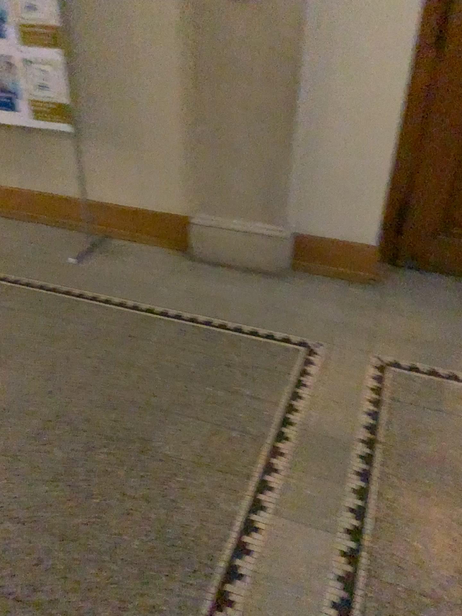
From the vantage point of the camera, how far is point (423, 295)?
2.90m

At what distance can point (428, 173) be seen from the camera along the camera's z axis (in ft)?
9.44

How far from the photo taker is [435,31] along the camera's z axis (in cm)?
248

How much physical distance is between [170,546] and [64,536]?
0.32 m

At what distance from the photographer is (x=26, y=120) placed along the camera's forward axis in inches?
118

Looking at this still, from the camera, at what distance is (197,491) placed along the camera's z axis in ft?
5.54

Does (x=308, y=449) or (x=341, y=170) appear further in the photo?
(x=341, y=170)

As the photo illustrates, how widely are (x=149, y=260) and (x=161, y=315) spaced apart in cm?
67

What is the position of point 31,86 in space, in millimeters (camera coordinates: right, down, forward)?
(-1125, -1215, 2883)

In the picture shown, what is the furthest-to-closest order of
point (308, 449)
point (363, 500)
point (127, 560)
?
point (308, 449)
point (363, 500)
point (127, 560)

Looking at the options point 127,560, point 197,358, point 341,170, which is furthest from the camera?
point 341,170

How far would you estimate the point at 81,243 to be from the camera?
3385 mm

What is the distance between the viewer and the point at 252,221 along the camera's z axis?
2.97 meters

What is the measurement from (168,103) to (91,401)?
1784mm

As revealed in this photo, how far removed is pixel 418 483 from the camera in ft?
5.76

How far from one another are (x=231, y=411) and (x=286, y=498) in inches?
17.6

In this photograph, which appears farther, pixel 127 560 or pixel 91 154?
pixel 91 154

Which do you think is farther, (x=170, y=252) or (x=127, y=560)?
(x=170, y=252)

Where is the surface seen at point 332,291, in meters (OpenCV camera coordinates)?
(0.58, -0.06, 2.90)

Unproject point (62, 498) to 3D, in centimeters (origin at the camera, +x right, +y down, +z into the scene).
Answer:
(-54, 64, 165)

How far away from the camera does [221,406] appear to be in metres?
2.05

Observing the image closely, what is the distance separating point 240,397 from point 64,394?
72 centimetres

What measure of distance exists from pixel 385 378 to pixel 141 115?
6.68 ft
